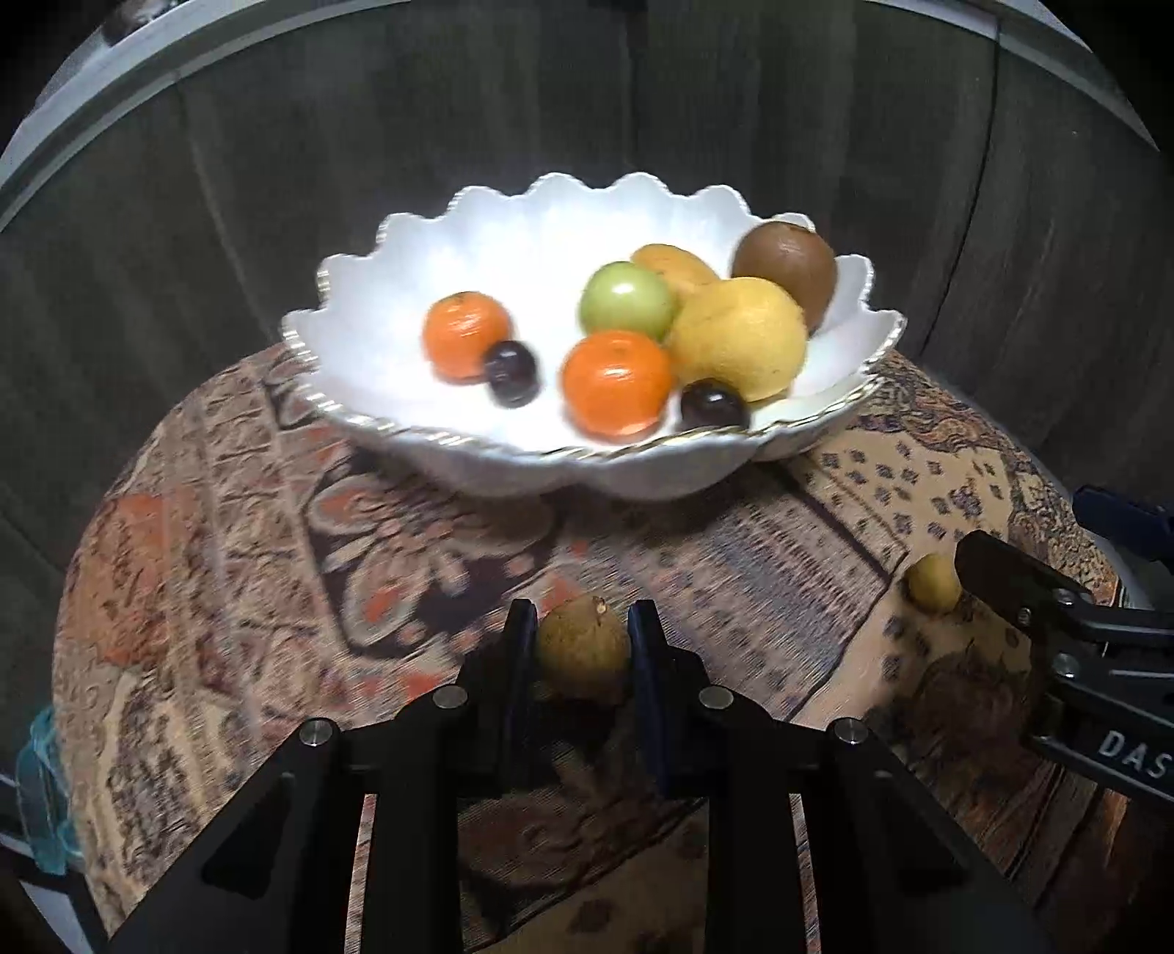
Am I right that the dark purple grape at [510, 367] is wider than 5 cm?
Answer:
No.
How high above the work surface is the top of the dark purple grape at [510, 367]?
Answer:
Its top is 3.1 cm up.
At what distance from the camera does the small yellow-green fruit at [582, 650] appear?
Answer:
Somewhere near 10.3 cm.
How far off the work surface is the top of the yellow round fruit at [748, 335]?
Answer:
It reaches 6.2 cm.
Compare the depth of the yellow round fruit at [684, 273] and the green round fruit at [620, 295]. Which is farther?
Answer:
The yellow round fruit lies farther out.
